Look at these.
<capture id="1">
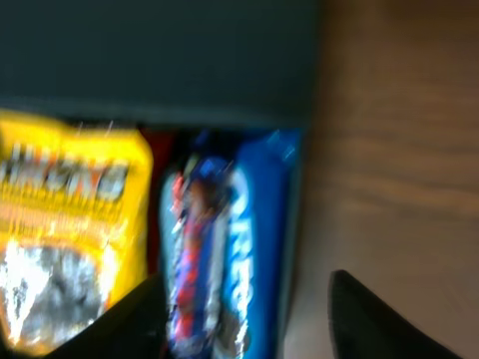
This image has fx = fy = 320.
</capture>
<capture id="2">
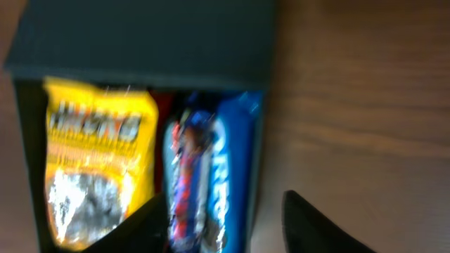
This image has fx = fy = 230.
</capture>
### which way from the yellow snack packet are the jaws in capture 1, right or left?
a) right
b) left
a

